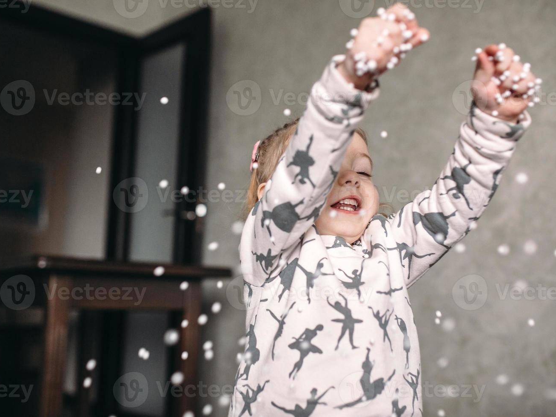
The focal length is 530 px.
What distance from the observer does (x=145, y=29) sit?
10.0 feet

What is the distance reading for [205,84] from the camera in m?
2.58

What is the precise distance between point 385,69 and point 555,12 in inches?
46.2

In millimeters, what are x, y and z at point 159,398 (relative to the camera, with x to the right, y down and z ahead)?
(-581, 935, 2598)

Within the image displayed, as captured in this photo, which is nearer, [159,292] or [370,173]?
[370,173]

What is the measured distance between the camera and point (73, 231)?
148 inches

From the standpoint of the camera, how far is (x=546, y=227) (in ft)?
4.85

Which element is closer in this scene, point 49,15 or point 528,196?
point 528,196

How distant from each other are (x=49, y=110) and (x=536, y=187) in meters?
3.70

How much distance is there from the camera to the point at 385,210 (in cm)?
168

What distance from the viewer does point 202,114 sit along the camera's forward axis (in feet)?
8.51

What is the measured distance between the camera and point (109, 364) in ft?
9.13

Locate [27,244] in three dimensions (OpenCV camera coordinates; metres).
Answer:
(-1.92, 0.27, 4.03)

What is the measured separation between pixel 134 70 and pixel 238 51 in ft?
2.44

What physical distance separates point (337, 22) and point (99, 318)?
1922mm

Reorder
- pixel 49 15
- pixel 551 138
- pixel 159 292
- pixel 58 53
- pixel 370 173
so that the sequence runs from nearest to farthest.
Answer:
1. pixel 370 173
2. pixel 551 138
3. pixel 159 292
4. pixel 49 15
5. pixel 58 53

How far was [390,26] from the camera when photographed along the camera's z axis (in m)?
0.61

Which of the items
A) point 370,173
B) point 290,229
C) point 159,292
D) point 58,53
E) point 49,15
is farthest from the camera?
point 58,53

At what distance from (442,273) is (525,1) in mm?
858

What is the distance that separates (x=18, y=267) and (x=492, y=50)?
150cm

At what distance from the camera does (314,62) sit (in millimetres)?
2189

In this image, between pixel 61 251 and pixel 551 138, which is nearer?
pixel 551 138

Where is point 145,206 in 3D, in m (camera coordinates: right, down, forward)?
(-0.73, -0.01, 2.91)
